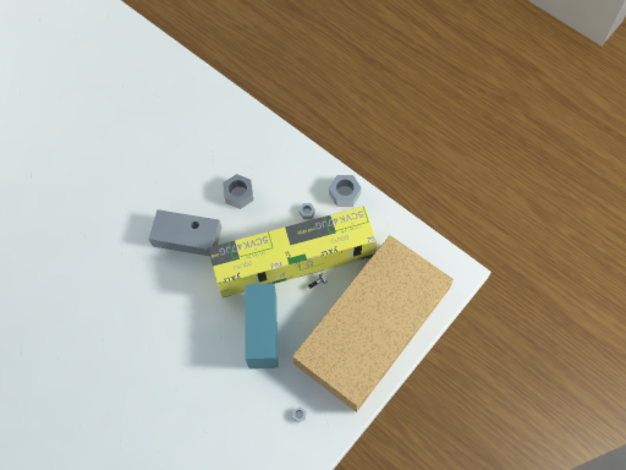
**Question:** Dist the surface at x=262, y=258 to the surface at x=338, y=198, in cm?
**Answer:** 14.3 centimeters

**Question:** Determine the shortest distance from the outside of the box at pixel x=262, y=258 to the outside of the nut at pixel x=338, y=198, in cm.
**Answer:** 2.6 centimeters

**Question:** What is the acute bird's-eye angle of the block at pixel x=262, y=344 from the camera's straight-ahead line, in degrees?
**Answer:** 1 degree

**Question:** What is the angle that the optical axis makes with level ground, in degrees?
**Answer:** 67 degrees

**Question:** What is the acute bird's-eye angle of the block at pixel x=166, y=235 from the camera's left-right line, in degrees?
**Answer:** 11 degrees

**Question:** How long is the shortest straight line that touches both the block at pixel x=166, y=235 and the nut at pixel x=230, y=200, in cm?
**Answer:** 3.4 centimeters

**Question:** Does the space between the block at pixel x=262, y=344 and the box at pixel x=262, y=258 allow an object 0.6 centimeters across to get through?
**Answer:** yes

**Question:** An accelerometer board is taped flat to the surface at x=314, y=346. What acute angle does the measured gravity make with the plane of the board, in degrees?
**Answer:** 90 degrees

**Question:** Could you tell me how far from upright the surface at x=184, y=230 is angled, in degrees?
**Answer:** 89 degrees

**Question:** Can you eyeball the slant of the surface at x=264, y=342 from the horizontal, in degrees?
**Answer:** 0 degrees

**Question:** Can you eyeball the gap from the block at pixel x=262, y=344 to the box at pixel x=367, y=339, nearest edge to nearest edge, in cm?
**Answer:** 1.9 centimeters

